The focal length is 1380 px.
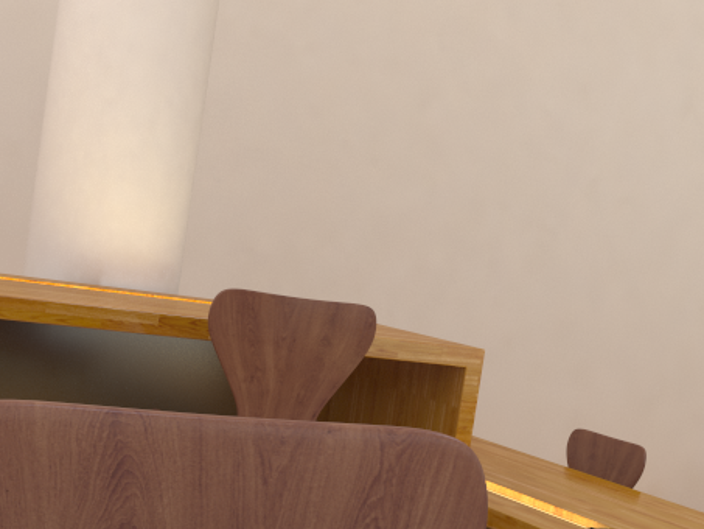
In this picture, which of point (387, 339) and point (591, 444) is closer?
point (387, 339)

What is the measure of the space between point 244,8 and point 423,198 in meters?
1.17

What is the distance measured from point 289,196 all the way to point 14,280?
8.76ft

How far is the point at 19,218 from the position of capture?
538 centimetres

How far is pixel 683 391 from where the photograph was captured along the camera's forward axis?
7151 millimetres

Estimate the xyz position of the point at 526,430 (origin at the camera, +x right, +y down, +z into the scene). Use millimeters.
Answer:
(850, 808, 6663)

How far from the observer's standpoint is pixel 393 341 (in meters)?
3.27

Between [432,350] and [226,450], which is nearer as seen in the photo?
[226,450]

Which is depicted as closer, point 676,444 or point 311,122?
point 311,122

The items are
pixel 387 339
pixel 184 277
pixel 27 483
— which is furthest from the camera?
pixel 184 277

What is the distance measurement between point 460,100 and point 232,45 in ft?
3.74

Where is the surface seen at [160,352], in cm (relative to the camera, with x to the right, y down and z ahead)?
(-51, 24, 377)

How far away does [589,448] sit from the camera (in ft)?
14.9

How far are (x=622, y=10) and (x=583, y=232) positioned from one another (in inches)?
43.1

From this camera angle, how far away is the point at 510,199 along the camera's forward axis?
650 cm

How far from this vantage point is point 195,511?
0.86 meters

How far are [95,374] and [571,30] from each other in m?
3.66

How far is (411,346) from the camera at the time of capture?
3.29 meters

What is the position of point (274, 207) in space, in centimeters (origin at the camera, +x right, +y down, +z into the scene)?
(-33, -24, 590)

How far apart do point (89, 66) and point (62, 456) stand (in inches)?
120

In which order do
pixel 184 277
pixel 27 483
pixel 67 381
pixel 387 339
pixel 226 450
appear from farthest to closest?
pixel 184 277 > pixel 67 381 > pixel 387 339 > pixel 226 450 > pixel 27 483

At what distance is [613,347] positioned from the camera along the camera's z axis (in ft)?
22.6

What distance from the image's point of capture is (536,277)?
6.62 metres
